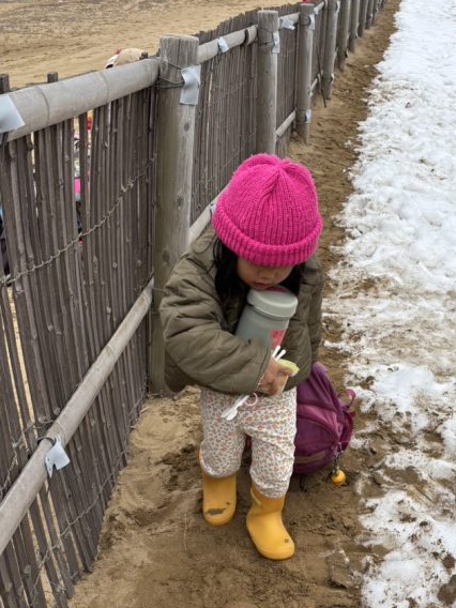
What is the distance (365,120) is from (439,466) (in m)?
6.30

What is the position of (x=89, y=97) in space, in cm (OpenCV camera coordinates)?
(-37, -56, 210)

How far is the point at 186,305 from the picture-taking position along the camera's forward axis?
2136 mm

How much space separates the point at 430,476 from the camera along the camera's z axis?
109 inches

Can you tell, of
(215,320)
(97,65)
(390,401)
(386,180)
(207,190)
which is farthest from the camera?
(97,65)

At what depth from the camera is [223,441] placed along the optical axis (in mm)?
2462

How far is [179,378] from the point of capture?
2.36 m

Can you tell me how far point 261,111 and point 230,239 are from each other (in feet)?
11.5

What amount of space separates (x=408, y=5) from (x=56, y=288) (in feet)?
79.9

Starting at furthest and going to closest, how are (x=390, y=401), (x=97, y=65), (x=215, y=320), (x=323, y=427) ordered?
(x=97, y=65) > (x=390, y=401) > (x=323, y=427) > (x=215, y=320)

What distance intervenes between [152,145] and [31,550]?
1.65m

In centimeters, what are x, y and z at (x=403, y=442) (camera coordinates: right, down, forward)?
(72, 57, 300)

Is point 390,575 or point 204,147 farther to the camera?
point 204,147

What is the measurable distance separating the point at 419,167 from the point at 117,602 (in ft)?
17.2

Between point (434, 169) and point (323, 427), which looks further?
point (434, 169)

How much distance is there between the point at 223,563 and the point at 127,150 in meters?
1.47

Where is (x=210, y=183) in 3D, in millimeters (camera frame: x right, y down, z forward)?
(-90, -640, 4056)

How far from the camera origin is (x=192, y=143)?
314 centimetres

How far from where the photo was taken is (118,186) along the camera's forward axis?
104 inches

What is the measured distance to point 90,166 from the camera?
7.71ft

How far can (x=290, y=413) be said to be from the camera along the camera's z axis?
242cm

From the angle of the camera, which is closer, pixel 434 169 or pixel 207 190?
pixel 207 190

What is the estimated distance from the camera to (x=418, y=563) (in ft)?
7.79
